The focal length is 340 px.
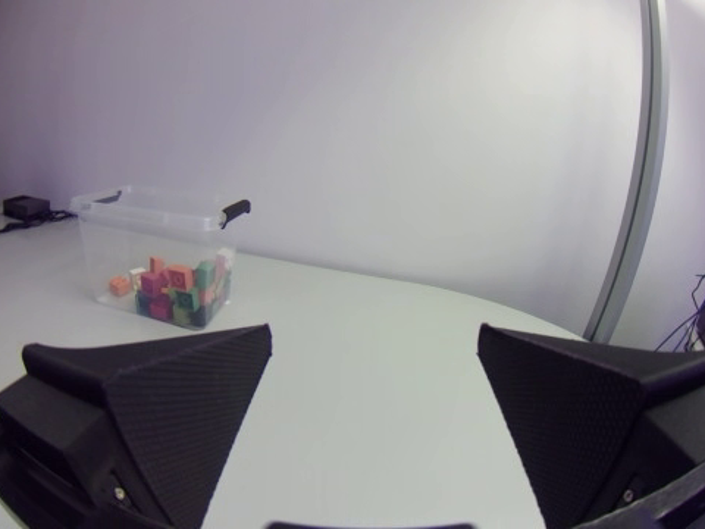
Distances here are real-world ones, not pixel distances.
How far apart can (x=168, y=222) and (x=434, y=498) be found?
43.2 centimetres

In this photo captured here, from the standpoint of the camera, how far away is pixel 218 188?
78.6 centimetres

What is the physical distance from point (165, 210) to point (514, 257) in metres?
0.809

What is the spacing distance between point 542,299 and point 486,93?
0.569m

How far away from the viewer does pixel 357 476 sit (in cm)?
27.4

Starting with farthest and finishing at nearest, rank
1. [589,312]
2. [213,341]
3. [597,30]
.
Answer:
[589,312], [597,30], [213,341]

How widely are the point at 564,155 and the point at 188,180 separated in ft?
3.205

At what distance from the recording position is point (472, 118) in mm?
691

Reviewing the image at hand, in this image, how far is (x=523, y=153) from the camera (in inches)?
27.78

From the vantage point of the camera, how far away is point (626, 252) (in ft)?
1.730

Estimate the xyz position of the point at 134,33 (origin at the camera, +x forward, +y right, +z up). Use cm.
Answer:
(64.5, -66.4, 65.9)

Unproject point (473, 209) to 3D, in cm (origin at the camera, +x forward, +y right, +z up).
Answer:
(76.1, 29.1, 13.2)

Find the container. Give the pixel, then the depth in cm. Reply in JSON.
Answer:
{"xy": [157, 221], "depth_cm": 38.0}

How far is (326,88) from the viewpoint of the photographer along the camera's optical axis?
0.692 metres

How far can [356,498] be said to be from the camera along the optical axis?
0.249 meters

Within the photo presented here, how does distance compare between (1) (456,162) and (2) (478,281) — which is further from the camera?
(2) (478,281)

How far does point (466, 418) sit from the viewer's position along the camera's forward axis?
0.368 m

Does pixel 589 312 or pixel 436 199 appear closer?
pixel 436 199
